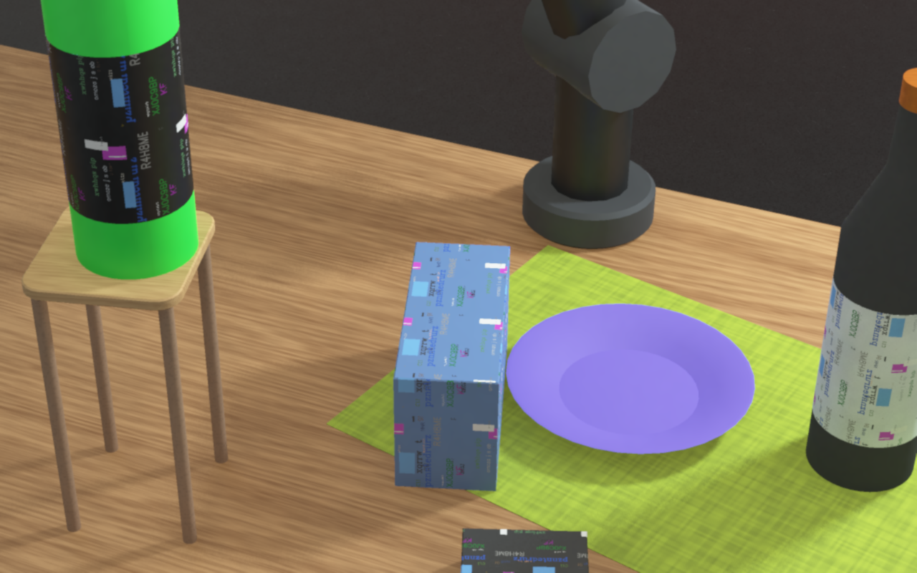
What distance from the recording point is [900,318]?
1.110 metres

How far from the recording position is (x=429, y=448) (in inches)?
46.16

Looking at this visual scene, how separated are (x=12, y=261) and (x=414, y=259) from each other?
376mm

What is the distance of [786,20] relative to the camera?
3.619 metres

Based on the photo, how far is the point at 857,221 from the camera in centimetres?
110.7

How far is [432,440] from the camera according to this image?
1.168 metres

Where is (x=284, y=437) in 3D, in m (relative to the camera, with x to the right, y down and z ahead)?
(-0.126, 0.109, 1.238)

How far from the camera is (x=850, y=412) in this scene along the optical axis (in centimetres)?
116.3

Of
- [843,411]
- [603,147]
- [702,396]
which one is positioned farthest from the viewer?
[603,147]

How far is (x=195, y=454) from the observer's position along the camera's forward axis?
122.2 centimetres

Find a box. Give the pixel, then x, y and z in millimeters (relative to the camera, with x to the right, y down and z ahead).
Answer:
(452, 367), at (-4, 54, 1151)

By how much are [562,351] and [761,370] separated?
0.497 ft

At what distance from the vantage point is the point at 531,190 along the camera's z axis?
57.44 inches

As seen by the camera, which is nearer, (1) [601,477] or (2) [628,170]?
(1) [601,477]

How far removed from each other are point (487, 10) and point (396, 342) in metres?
2.397

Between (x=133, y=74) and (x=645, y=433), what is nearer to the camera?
(x=133, y=74)

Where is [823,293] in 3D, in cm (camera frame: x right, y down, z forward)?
(29.6, 0.6, 139.7)

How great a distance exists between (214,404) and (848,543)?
44.0cm
